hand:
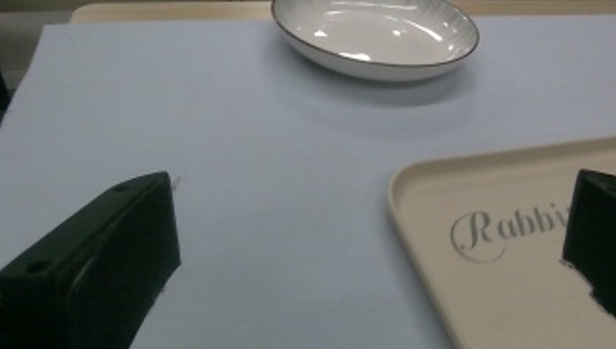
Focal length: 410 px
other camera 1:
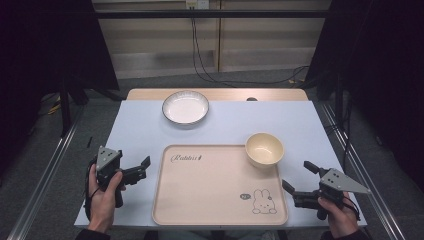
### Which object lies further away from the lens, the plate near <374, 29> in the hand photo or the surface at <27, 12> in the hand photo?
The surface at <27, 12> in the hand photo is more distant.

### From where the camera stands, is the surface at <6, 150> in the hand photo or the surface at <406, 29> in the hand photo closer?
The surface at <6, 150> in the hand photo is closest.

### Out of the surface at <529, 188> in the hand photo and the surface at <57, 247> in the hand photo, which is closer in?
The surface at <57, 247> in the hand photo sits closer.

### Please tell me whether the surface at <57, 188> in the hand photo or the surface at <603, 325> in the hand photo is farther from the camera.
My answer is the surface at <57, 188> in the hand photo.

